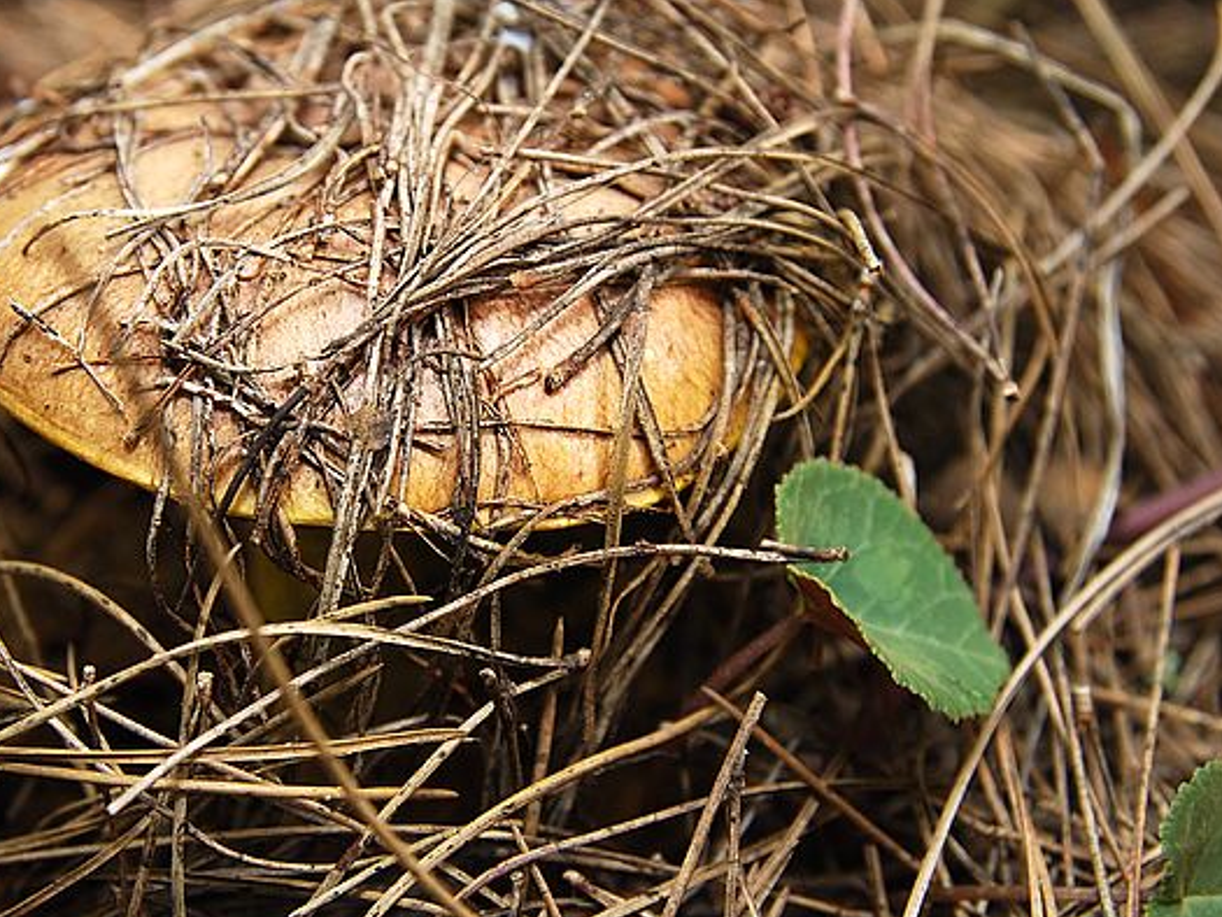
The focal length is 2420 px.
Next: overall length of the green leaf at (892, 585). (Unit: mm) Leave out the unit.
29
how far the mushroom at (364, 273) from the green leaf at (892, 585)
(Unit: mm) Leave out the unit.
57
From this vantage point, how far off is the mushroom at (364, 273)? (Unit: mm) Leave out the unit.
217
